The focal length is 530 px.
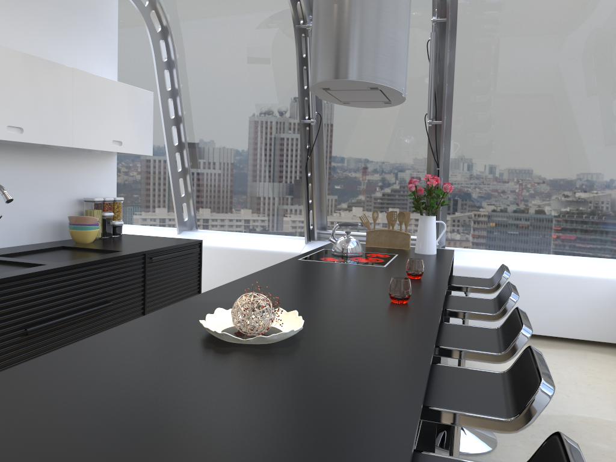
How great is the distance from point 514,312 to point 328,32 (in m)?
1.84

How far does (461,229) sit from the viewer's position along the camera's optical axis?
5.44 metres

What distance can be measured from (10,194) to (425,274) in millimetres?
2684

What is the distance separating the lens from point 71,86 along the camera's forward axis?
346cm

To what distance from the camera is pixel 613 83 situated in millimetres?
4596

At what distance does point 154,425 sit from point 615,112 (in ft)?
16.1

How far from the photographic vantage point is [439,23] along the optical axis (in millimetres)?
4606

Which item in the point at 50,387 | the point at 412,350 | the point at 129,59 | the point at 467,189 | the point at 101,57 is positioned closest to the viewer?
the point at 50,387

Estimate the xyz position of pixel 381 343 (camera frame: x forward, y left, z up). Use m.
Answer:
(1.68, -0.23, -0.36)

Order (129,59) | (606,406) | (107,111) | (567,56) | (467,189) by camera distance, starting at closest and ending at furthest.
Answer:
(606,406), (107,111), (567,56), (467,189), (129,59)

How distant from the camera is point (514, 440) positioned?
2.90 meters

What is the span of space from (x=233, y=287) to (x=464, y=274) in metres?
3.14

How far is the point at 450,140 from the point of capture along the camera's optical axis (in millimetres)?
5140

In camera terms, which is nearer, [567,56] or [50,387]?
[50,387]

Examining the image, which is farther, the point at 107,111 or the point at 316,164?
the point at 316,164

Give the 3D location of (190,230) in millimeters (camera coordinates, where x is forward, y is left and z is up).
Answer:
(6294, 1388, 4)

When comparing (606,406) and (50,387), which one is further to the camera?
(606,406)

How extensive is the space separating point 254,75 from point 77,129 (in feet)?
7.82

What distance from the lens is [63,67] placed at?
11.1 ft

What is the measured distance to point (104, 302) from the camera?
3.20 m

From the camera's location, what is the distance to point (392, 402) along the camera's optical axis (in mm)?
1226

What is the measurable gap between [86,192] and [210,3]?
232 cm

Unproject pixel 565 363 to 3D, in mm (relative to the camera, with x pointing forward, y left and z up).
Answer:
(4264, -2060, -1055)
